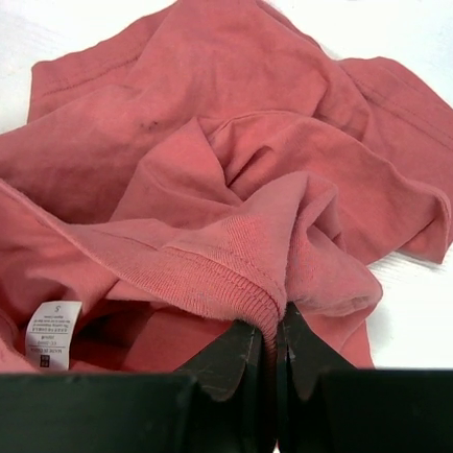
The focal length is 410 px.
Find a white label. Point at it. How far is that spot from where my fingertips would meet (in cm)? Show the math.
Where the fingertips would meet: at (269, 306), depth ≈ 14.9 cm
White label: at (54, 318), depth ≈ 18.5 cm
Forward = object depth - fingertip depth = 18.5 - 14.9 = 3.6 cm
Right of the fingertips ≈ -9.8 cm
Down from the fingertips ≈ 1.1 cm
Distance = √(forward² + right² + down²) = √(3.6² + (-9.8)² + 1.1²) = 10.5 cm
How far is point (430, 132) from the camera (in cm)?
27.5
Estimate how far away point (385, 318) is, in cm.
28.5
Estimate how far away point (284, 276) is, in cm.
12.5
